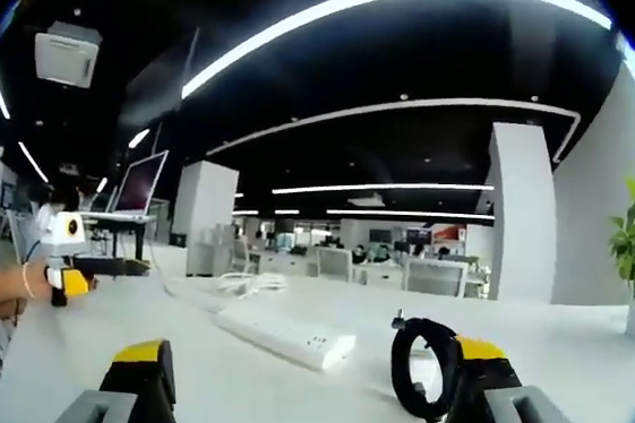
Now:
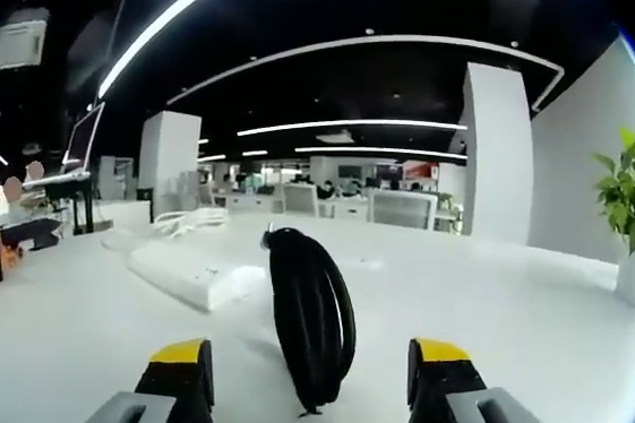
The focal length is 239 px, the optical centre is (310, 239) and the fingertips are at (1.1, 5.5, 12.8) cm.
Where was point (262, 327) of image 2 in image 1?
[367, 381]
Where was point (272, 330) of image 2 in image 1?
[382, 384]
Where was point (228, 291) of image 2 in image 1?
[335, 354]
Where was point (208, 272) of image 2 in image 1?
[317, 339]
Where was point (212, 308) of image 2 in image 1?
[324, 367]
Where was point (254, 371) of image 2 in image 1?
[368, 413]
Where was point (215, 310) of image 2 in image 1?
[327, 369]
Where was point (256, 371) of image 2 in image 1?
[369, 412]
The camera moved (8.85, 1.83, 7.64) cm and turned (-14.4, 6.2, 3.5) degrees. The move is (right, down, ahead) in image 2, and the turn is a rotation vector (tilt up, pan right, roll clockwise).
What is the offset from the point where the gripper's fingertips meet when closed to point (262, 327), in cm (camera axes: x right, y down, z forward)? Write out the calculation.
Match in image 1: (367, 381)
Lens distortion: too large to triangulate
Depth ≈ 20.1 cm
Right of the camera ≈ -4.3 cm
Down from the camera ≈ 7.9 cm
From the fingertips = (right, down, depth) − fingertips = (-4.3, 7.9, 20.1) − (1.1, 5.5, 12.8) = (-5.4, 2.4, 7.3) cm
Between the fingers? no
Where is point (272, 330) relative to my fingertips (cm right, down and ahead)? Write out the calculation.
Match in image 1: (382, 384)
Lens distortion: too large to triangulate
Depth ≈ 19.7 cm
Right of the camera ≈ -3.3 cm
Down from the camera ≈ 8.0 cm
From the fingertips = (right, down, depth) − fingertips = (-3.3, 8.0, 19.7) − (1.1, 5.5, 12.8) = (-4.4, 2.5, 6.9) cm
Between the fingers? no
